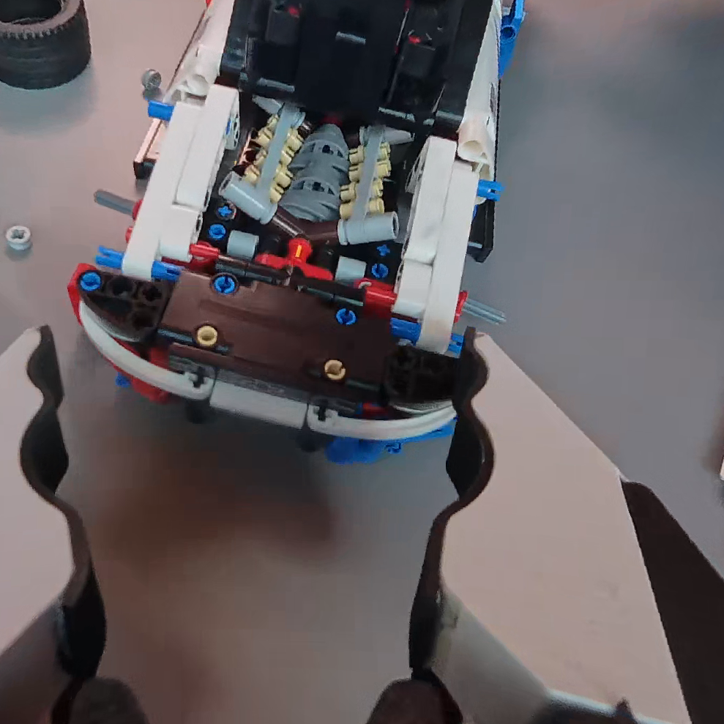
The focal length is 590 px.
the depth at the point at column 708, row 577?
Around 81 mm.
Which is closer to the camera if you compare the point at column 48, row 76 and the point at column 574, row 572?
The point at column 574, row 572.
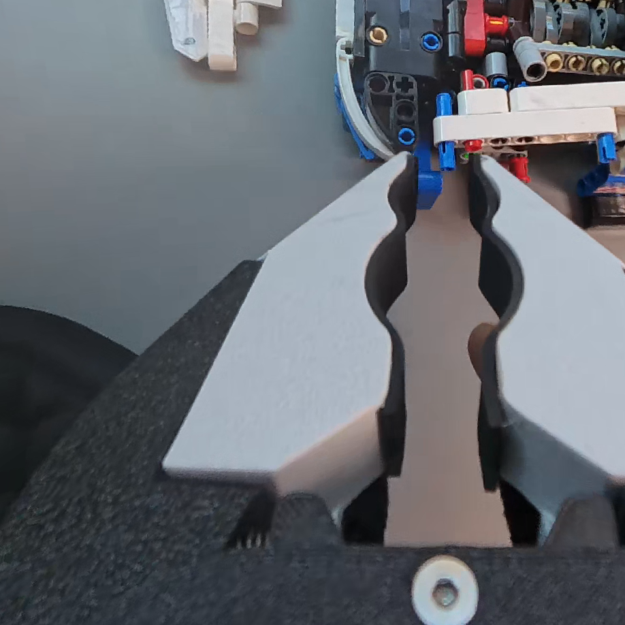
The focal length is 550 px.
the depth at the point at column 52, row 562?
Around 69 mm.
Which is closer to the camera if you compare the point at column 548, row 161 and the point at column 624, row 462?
The point at column 624, row 462.
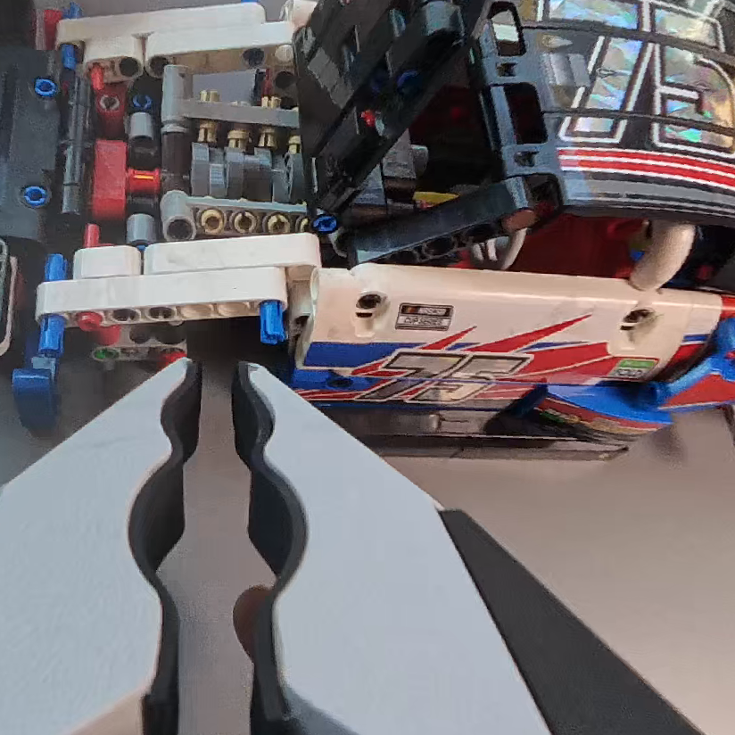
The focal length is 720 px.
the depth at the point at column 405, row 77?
Around 141 mm.
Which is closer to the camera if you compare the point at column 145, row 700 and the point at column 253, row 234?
The point at column 145, row 700.
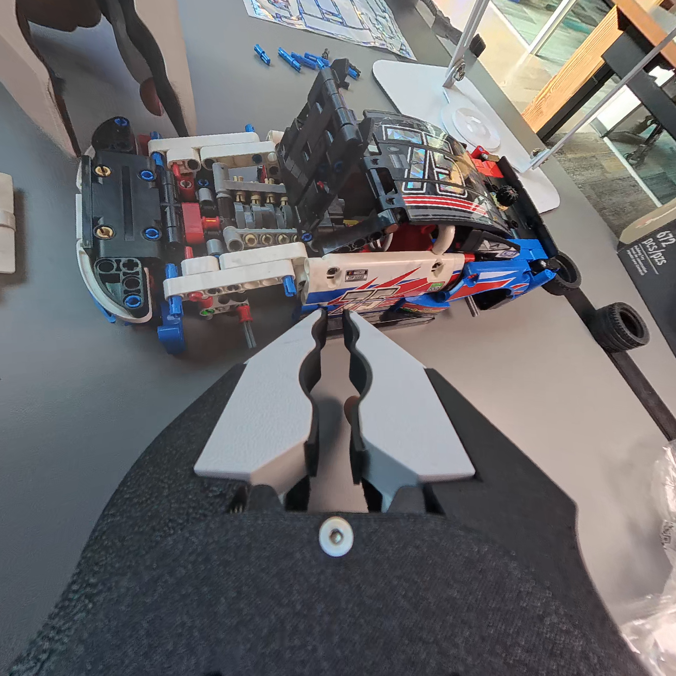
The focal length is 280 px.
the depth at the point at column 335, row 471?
Around 145 mm.
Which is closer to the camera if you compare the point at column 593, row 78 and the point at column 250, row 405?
The point at column 250, row 405.
